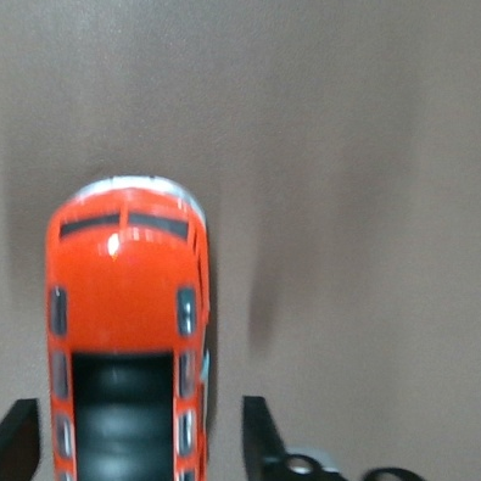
What's the gripper-frame vertical offset between the gripper's line and the small orange-red toy bus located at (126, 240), in m?

up: 0.064

What left-right shift would put the TCP in line with the small orange-red toy bus, in m?

left: 0.003

